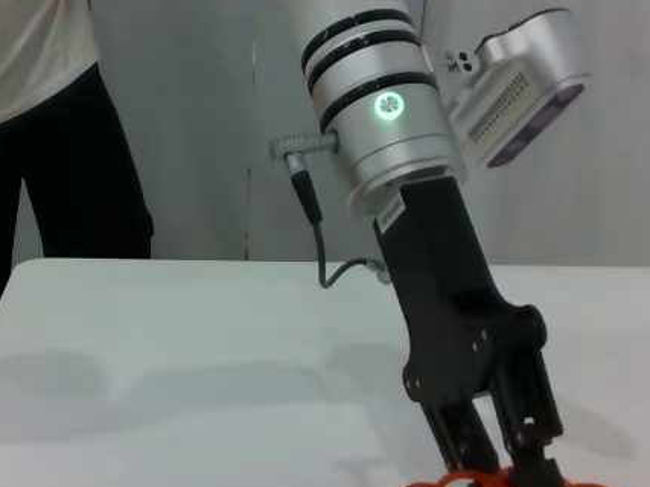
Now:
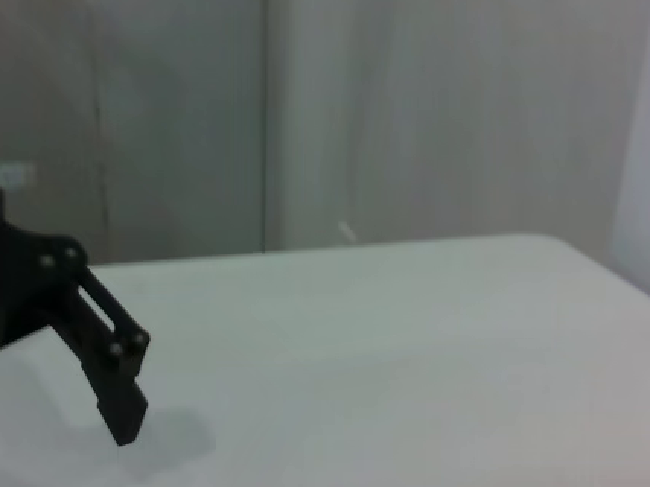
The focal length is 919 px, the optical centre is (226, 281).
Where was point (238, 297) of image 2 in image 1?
[388, 289]
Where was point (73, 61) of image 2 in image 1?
[235, 103]
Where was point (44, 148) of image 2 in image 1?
[199, 180]
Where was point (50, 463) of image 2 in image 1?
[236, 383]
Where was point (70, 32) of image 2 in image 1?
[235, 77]
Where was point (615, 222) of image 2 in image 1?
out of view
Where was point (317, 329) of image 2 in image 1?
hidden
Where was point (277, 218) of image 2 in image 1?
hidden
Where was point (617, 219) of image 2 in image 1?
out of view
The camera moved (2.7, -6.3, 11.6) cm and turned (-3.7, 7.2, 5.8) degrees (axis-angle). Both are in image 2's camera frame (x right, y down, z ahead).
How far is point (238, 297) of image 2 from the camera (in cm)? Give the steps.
In image 1: (388, 289)
Lens distortion: small
Corrected for the turn = (388, 289) rotated by (3.7, -7.2, -5.8) degrees = (268, 219)
Parallax in y = 219 − 297 = -78 px
Pixels from centre = 219 − 281 = -62 px
Depth = (focal length × move down − pixels from centre × move ahead) / parallax = (919 × (-6.3) − (-62) × 11.6) / (-78) = (-5789.7 − (-719.2)) / (-78) = -5070.5 / (-78) = 65.0 cm
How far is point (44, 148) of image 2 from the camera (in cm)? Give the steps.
In image 1: (199, 180)
Lens distortion: small
Corrected for the turn = (199, 180) rotated by (3.7, -7.2, -5.8) degrees = (68, 127)
Parallax in x = 68 − 44 = 24 px
Pixels from centre = 68 − 226 = -158 px
Depth = (focal length × move right − pixels from centre × move ahead) / parallax = (919 × 2.7 − (-158) × 11.6) / 24 = (2481.3 − (-1832.8)) / 24 = 4314.1 / 24 = 179.8 cm
